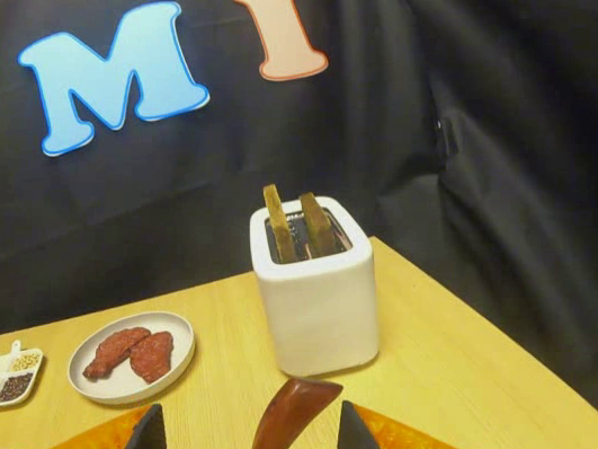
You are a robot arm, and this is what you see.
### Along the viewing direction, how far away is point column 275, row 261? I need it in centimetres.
Relative to the camera, point column 275, row 261 sits at a depth of 35.2 cm.

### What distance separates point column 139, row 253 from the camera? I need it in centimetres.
Point column 139, row 253 lies at roughly 70.1 cm from the camera.

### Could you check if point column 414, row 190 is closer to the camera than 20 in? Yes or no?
No.

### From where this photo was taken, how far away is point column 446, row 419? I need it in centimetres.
Point column 446, row 419 appears at a camera distance of 27.6 cm.

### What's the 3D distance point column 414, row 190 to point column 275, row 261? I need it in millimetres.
A string stretched from point column 414, row 190 to point column 275, row 261 would measure 574 mm.

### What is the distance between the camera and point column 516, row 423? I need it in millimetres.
In this image, the depth of point column 516, row 423 is roughly 245 mm.

